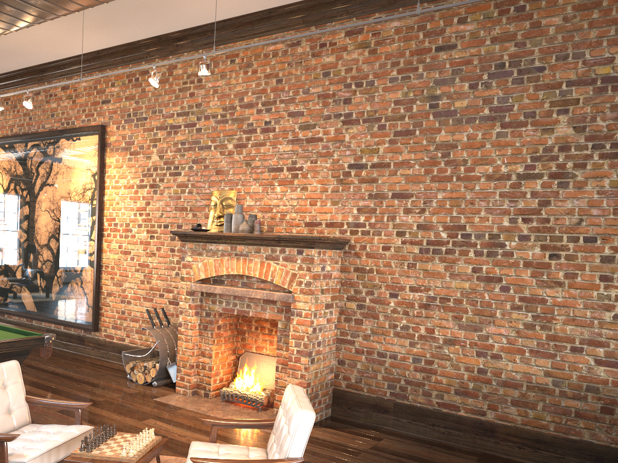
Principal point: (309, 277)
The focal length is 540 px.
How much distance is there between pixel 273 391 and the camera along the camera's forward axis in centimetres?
591

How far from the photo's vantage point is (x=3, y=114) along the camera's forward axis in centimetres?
918

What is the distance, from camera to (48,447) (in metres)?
3.34

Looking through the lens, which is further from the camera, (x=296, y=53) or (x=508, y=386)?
(x=296, y=53)

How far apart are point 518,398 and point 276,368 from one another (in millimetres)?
2361

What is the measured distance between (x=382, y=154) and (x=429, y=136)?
1.64 feet

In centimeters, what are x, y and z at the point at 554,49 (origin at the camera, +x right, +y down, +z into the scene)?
(209, -193, 455)

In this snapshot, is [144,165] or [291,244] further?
[144,165]

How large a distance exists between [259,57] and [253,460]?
4847 millimetres

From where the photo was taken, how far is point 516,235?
186 inches

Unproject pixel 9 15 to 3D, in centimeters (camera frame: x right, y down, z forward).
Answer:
(-262, -230, 469)

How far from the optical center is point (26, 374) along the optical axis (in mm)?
6748

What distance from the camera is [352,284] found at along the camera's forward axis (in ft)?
18.4

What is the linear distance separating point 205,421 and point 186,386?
8.82 feet

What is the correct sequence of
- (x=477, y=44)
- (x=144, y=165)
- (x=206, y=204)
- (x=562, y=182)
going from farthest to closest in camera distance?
(x=144, y=165) → (x=206, y=204) → (x=477, y=44) → (x=562, y=182)

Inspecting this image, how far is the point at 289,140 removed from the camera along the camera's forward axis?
19.7 feet

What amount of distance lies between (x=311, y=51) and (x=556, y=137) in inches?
109

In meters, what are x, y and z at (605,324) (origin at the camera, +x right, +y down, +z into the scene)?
(2.42, 0.39, 4.37)

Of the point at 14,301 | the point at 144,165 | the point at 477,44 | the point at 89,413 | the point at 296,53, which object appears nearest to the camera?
the point at 477,44

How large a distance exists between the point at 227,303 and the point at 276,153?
5.89 ft

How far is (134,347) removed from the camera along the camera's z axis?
7.44 m

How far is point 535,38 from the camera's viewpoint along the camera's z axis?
15.2 feet
